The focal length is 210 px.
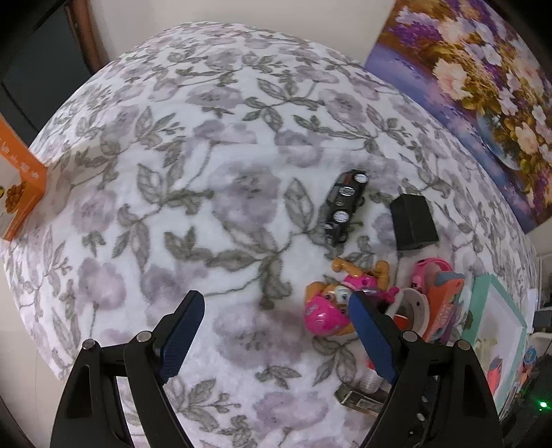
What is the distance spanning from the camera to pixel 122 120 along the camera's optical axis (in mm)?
193

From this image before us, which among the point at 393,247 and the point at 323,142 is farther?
the point at 323,142

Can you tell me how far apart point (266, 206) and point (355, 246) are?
88 millimetres

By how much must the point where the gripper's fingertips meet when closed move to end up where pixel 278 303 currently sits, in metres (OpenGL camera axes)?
(0.003, -0.018, -0.032)

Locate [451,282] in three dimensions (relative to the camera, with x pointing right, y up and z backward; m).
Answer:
(0.149, -0.039, -0.131)

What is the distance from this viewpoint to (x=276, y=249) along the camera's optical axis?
0.569 ft

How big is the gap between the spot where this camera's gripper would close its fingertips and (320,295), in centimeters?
3.7

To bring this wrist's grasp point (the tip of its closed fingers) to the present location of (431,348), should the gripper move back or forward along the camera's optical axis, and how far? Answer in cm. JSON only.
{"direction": "back", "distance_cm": 7.1}

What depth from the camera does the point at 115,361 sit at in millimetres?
53

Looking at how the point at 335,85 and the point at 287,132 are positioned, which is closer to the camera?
the point at 287,132

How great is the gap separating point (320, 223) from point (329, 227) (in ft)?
0.093

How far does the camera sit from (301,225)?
0.181m

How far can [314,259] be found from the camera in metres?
0.175

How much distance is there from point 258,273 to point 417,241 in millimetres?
144

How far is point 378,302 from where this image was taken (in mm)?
139

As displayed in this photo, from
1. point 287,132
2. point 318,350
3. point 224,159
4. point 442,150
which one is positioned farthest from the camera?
point 442,150

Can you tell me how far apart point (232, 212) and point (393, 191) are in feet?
0.562

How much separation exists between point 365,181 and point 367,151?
76 millimetres

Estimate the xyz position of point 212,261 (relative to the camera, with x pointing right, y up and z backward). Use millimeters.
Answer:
(-51, -20, -165)

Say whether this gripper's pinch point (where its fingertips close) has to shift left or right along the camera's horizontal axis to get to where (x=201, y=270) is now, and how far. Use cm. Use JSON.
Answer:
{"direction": "left", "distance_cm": 5.8}

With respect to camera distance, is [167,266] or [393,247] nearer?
[167,266]

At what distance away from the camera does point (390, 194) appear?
203 mm

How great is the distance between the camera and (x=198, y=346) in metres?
0.145

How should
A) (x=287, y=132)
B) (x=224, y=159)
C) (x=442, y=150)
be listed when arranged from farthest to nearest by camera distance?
1. (x=442, y=150)
2. (x=287, y=132)
3. (x=224, y=159)

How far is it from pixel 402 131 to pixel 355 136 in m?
0.094

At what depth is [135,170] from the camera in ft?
0.580

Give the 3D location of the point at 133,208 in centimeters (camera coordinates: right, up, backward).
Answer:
(-13.4, 2.7, -16.7)
